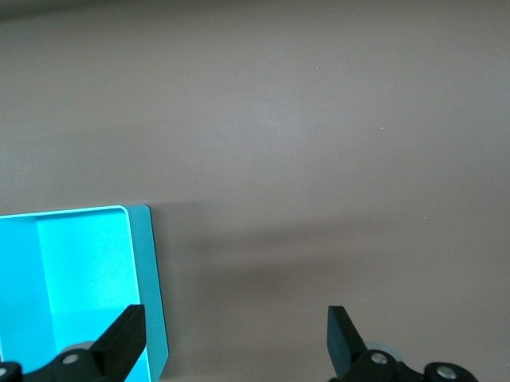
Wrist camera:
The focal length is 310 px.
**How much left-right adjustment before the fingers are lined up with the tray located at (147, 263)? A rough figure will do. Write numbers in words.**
Left eighteen centimetres

